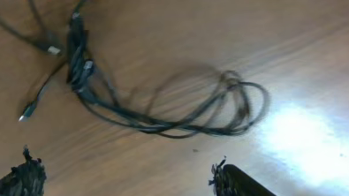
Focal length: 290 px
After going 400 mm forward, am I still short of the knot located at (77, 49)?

No.

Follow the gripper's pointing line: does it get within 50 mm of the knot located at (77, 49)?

No.

